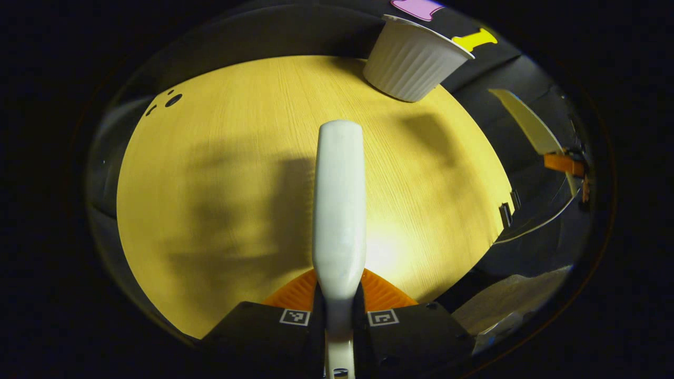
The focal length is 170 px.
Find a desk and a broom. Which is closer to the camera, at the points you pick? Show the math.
Desk: pixel (210, 185), depth ~ 17.8 cm
Broom: pixel (339, 210), depth ~ 10.2 cm
Compare the depths: 10.2 < 17.8
Closer: broom
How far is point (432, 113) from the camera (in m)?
0.33
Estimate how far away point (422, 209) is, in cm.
24.1
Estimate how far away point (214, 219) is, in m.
0.17
